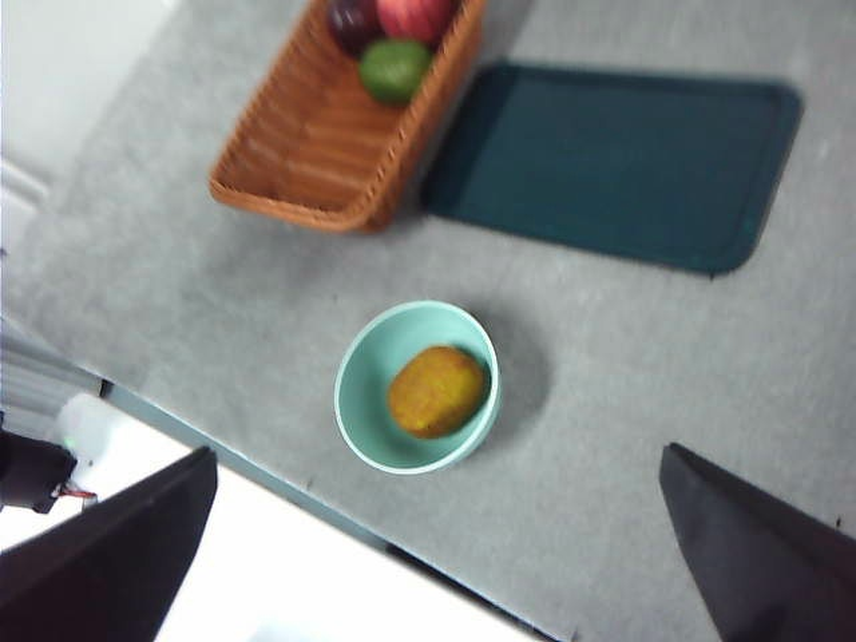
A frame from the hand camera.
The bowl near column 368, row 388 lies to the gripper's left.
The yellowish fruit sits 0.412 m from the camera.
Along the gripper's pointing direction, the tray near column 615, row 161 lies ahead of the fingertips by 0.376 m.
Relative to the jaws, the side-to-side position of the tray is 0.137 m right.
The bowl lies at roughly 0.446 m from the camera.
